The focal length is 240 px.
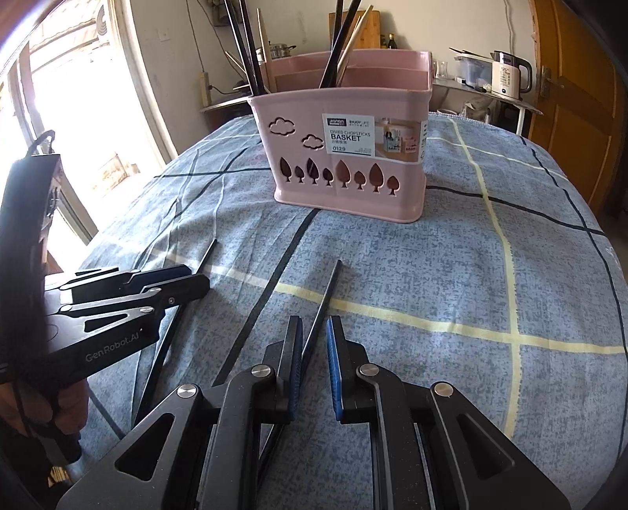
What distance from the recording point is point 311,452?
93 millimetres

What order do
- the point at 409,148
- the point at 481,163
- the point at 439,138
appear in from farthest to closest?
the point at 439,138 > the point at 481,163 > the point at 409,148

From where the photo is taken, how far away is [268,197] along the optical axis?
0.803 feet

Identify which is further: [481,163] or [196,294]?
[481,163]

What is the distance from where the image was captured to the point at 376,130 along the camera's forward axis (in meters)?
0.144

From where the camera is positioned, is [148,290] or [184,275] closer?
[148,290]

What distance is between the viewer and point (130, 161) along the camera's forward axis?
2.526 metres

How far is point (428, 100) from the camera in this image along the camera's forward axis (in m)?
0.117

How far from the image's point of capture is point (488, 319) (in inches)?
4.68

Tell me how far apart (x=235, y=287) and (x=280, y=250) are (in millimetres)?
45

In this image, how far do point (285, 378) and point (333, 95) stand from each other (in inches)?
6.49

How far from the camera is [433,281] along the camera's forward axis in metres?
0.146

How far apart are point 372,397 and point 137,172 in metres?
3.889

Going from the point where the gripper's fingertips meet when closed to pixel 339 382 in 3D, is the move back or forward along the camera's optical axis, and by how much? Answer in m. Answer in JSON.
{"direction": "back", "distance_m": 0.055}

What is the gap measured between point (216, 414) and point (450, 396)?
76mm

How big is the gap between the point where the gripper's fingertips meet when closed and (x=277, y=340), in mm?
25

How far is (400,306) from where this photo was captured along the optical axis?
0.139m

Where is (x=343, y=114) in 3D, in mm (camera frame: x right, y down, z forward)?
(22, -103, 144)

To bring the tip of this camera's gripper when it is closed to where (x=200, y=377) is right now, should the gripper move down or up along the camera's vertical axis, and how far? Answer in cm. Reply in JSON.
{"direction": "down", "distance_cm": 3.4}

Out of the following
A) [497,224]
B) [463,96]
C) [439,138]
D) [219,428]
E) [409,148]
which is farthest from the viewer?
[463,96]

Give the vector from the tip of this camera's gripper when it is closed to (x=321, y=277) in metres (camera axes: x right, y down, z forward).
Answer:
(0.005, -0.027, 0.033)

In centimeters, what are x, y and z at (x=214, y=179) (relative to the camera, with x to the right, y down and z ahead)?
(-13.2, -11.5, 29.5)

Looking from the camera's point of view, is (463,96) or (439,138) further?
(463,96)

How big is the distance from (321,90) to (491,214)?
181mm

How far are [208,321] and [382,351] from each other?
0.114 m

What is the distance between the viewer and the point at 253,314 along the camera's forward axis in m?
0.151

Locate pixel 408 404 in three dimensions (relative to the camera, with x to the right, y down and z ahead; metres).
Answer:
(0.031, 0.045, 0.063)
